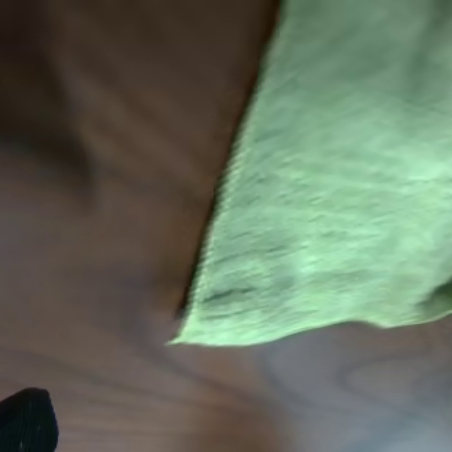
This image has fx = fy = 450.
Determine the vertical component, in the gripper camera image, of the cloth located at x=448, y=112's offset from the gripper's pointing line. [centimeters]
Up: 4.3 centimetres.
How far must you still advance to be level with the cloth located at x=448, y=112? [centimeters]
About 11.1 centimetres.
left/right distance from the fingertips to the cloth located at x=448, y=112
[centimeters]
Right: 7.4 centimetres.
